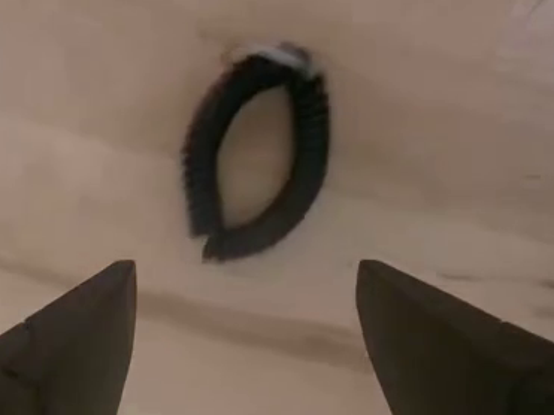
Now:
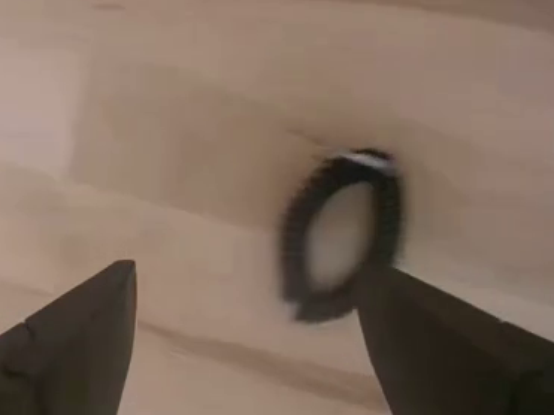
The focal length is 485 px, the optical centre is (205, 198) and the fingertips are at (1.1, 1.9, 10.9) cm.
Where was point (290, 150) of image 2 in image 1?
[193, 52]
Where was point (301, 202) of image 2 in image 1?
[208, 116]
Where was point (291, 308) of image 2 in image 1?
[201, 245]
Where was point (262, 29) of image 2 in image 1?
out of view
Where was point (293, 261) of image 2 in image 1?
[203, 191]
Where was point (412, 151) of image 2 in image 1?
[334, 48]
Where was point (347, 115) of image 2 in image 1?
[257, 6]
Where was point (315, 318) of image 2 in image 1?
[228, 256]
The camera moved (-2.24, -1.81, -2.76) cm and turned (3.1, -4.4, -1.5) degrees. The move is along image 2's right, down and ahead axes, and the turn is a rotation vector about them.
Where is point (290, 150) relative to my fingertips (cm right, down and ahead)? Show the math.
Same point in image 1: (193, 52)
Lens distortion: small
With the camera's turn undone = (193, 52) rotated by (-3.1, 4.4, 1.5) degrees = (234, 80)
Parallax in y = 80 - 150 = -70 px
Pixels from centre = 80 - 198 = -118 px
Depth = (focal length * move down - pixels from centre * move ahead) / parallax = (485 * (-1.81) - (-118) * (-2.76)) / (-70) = (-877.85 - 325.68) / (-70) = -1203.53 / (-70) = 17.2 cm
Right of the camera = (x - centre x) * depth / focal length = (290 - 205) * 17.2 / 485 = 3.0 cm
Down from the camera = (y - centre y) * depth / focal length = (150 - 198) * 17.2 / 485 = -1.7 cm
From the fingertips = (right, down, depth) - fingertips = (3.0, -1.7, 17.2) - (1.1, 1.9, 10.9) = (1.9, -3.6, 6.3) cm
Would closing now pinch that exact spot? no
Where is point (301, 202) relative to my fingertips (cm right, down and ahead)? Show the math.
Same point in image 1: (208, 116)
Lens distortion: small
With the camera's turn undone = (208, 116) rotated by (-3.1, 4.4, 1.5) degrees = (247, 143)
Parallax in y = 143 - 202 = -59 px
Pixels from centre = 143 - 198 = -55 px
Depth = (focal length * move down - pixels from centre * move ahead) / parallax = (485 * (-1.81) - (-55) * (-2.76)) / (-59) = (-877.85 - 151.8) / (-59) = -1029.65 / (-59) = 17.5 cm
Right of the camera = (x - centre x) * depth / focal length = (301 - 205) * 17.5 / 485 = 3.5 cm
Down from the camera = (y - centre y) * depth / focal length = (202 - 198) * 17.5 / 485 = 0.1 cm
From the fingertips = (right, down, depth) - fingertips = (3.5, 0.1, 17.5) - (1.1, 1.9, 10.9) = (2.4, -1.8, 6.6) cm
Would closing now pinch that exact spot? no
